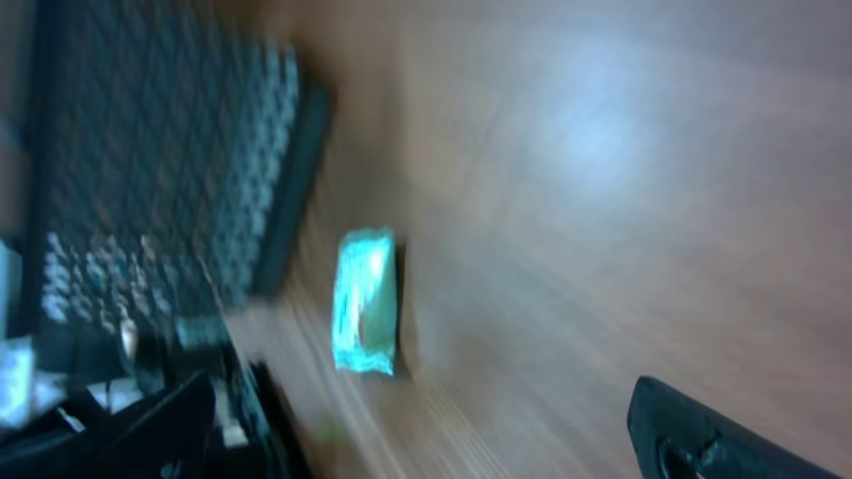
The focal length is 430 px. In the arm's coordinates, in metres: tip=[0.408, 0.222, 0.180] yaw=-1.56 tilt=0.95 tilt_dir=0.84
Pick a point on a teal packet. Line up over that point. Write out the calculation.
Teal packet: pixel (365, 284)
Spot straight below the gripper: (682, 344)
Gap right in the image ≈ -0.243 m
Gap up in the image ≈ 0.038 m
Image right, in the arm's axes = (cos(yaw), sin(yaw)) = (cos(-1.56), sin(-1.56)) = (0.011, -1.000)
Image up, in the arm's axes = (-sin(yaw), cos(yaw)) = (1.000, 0.011)
Move = gap right × image right + gap up × image up = -0.243 × (0.011, -1.000) + 0.038 × (1.000, 0.011) = (0.035, 0.243) m
New position = tip + move = (0.408, 0.222) + (0.035, 0.243) = (0.443, 0.465) m
Distance to move = √(0.035² + 0.243²) = 0.246 m
Lined up before the move (within 0.02 m)? 0.246 ≥ 0.02, so no
